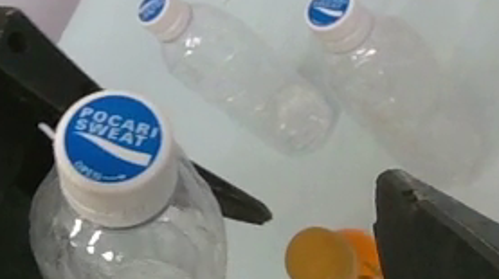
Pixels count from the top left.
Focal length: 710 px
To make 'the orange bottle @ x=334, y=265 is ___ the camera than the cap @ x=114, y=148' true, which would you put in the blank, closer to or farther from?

Farther from.

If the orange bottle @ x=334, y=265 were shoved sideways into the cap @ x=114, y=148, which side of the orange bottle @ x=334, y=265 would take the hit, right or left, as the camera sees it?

Left.

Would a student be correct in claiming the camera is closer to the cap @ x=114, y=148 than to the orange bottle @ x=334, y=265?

Yes.

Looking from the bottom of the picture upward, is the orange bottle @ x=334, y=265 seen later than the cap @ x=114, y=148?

No.

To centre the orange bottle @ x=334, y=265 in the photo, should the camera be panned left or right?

Right.

